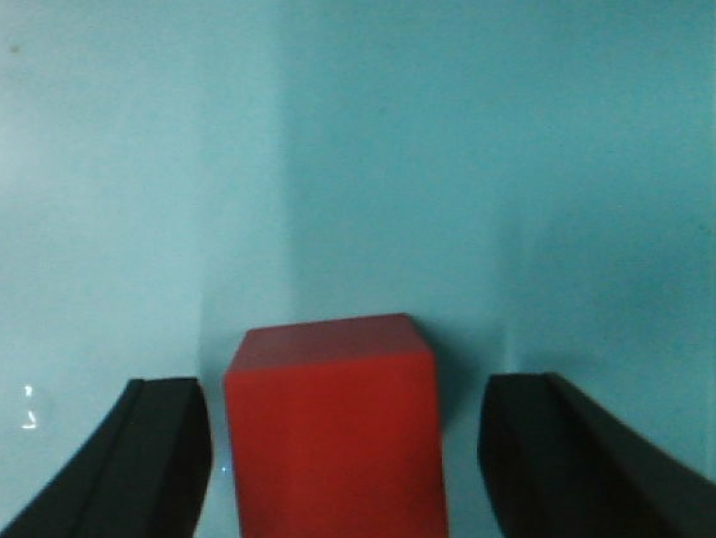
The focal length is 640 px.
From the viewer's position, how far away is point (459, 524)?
148mm

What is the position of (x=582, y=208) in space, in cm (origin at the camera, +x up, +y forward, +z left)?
(1.3, 14.1, -4.9)

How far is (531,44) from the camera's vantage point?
0.449 ft

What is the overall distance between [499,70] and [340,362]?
0.073m

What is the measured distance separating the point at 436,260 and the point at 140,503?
80 millimetres

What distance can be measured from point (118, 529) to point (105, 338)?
69mm

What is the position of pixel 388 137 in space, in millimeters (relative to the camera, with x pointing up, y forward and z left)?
(28, 138, -7)

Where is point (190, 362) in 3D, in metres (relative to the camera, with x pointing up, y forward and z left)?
(-0.021, 0.141, 0.037)

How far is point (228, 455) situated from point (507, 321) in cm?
6.9

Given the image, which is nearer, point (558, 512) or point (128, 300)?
point (558, 512)

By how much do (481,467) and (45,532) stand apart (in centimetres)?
7.7

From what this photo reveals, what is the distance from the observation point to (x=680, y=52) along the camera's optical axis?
138 millimetres

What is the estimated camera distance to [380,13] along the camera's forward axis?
0.135 meters

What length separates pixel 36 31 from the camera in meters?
0.132

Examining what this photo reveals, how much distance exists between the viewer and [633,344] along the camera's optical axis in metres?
0.145

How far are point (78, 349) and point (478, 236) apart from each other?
91 millimetres

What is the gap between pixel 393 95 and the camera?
0.449ft

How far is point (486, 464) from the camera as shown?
0.120 m

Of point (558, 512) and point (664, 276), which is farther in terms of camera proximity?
point (664, 276)

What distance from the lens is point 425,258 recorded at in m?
0.141

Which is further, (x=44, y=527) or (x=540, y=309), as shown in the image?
(x=540, y=309)
